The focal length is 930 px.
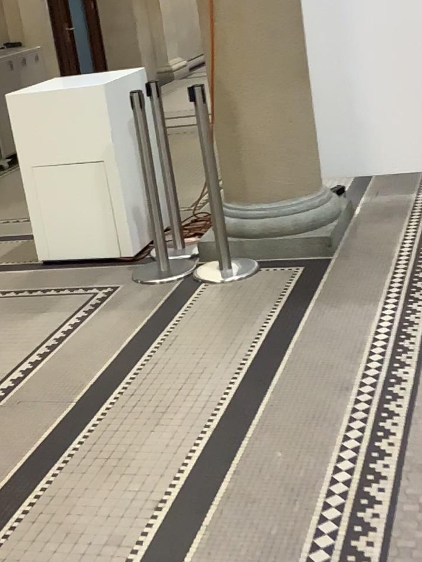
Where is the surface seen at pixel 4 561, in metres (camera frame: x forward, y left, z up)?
(2.63, 0.57, -0.76)

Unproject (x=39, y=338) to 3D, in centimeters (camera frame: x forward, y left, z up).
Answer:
(416, 76, -25)

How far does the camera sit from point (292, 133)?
4.70m

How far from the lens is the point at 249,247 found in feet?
16.1

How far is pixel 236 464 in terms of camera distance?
2.94 metres

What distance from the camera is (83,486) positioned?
2.95 meters

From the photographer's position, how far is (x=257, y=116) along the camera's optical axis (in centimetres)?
463

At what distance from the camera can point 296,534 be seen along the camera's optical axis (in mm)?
2569

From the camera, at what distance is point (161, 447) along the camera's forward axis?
310cm

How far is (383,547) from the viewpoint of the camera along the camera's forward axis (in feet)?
8.07

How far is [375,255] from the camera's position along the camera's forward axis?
15.2ft
